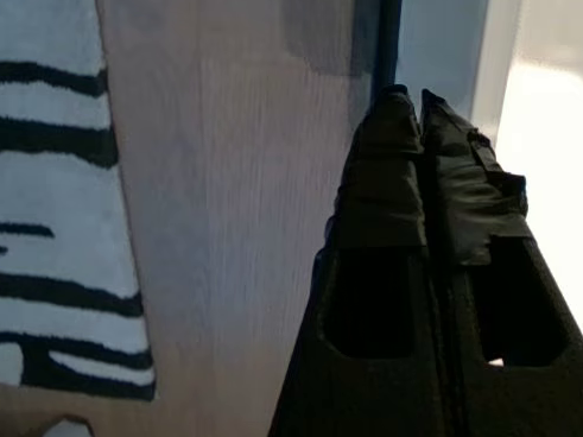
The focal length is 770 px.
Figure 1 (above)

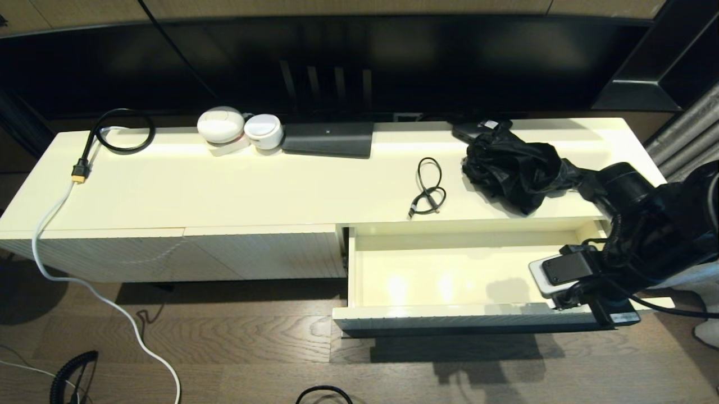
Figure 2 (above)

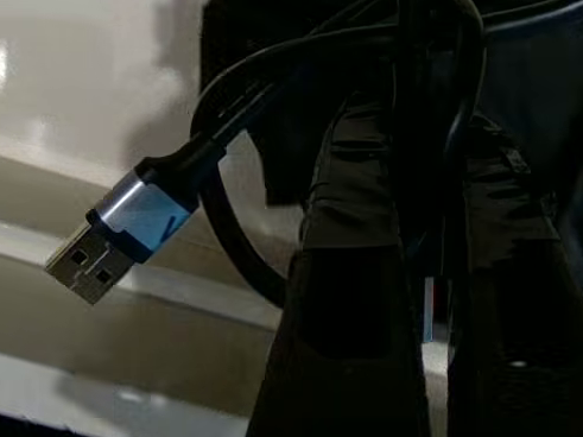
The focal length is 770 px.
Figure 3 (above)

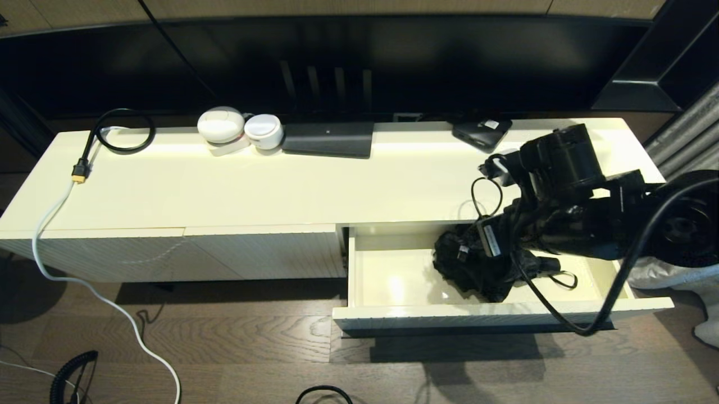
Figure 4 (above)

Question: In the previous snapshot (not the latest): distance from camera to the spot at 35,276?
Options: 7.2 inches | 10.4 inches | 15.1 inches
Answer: 10.4 inches

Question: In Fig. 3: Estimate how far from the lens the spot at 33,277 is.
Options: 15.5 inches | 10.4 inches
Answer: 10.4 inches

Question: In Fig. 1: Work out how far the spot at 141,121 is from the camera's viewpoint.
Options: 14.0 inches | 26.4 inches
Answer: 26.4 inches

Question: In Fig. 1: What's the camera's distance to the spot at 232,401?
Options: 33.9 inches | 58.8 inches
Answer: 33.9 inches

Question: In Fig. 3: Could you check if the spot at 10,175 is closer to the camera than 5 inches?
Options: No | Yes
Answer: No

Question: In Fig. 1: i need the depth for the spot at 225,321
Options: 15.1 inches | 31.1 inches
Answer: 31.1 inches

